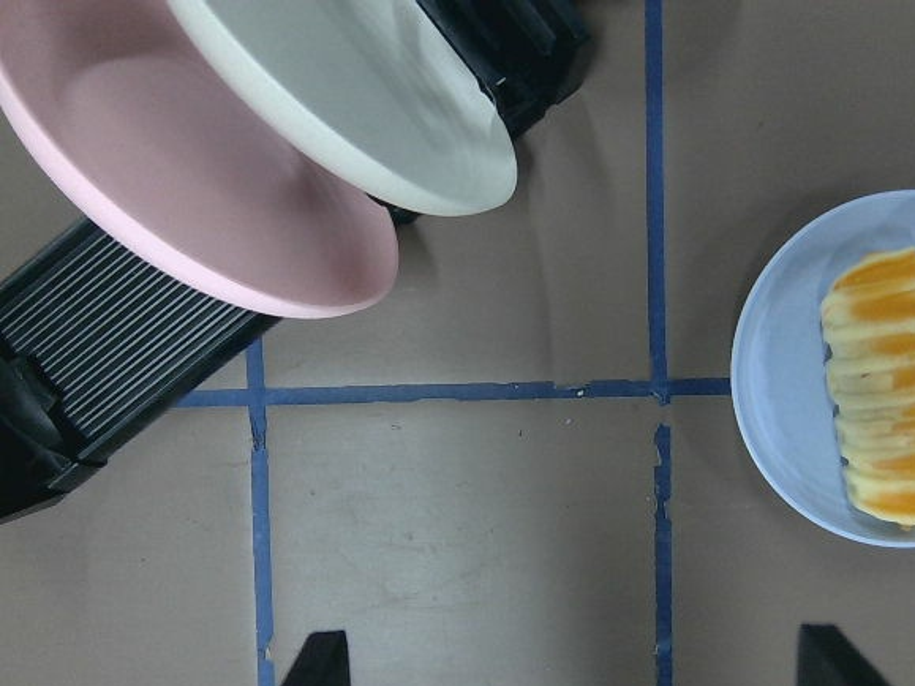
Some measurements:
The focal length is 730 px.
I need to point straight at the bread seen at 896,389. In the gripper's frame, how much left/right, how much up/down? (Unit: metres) right by 0.193m, then up by 0.029m
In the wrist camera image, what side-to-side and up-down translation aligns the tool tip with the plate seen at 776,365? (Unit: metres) right by 0.143m, then up by 0.038m
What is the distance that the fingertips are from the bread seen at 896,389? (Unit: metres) about 0.303m
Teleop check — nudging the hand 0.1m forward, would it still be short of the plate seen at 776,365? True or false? true
